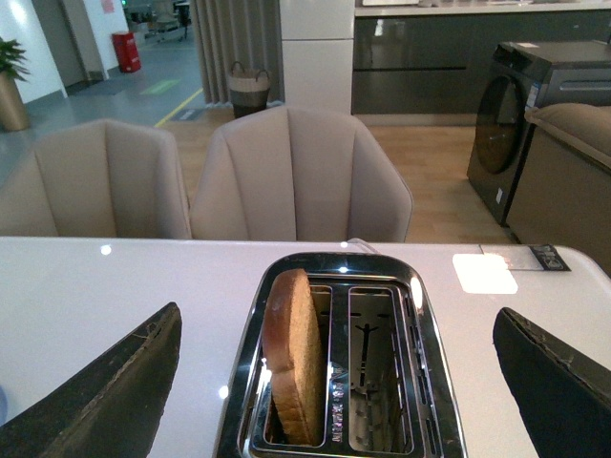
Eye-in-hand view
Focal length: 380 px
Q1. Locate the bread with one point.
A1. (291, 354)

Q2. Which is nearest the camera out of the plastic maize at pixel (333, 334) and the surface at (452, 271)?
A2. I can't see the plastic maize here.

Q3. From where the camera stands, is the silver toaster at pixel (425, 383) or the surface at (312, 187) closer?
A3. It looks like the silver toaster at pixel (425, 383) is nearer.

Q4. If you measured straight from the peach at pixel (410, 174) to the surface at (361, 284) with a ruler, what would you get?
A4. No peach in view, so I can't say.

